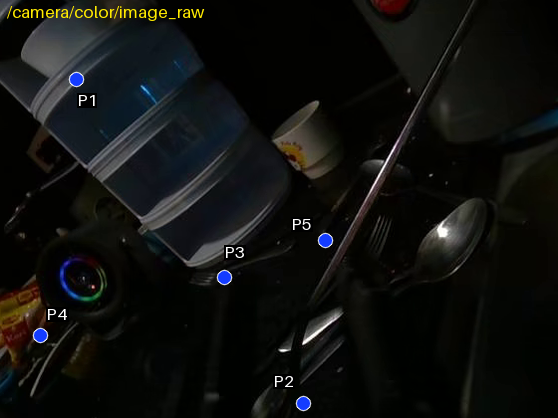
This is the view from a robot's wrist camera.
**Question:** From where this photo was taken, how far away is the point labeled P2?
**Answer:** 0.273 m.

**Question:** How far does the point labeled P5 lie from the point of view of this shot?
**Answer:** 0.424 m.

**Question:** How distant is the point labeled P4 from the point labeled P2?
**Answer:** 0.938 m.

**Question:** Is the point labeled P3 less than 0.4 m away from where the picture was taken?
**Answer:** No.

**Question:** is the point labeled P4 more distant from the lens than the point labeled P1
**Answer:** Yes.

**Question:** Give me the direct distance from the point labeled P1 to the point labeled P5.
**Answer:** 0.351 m.

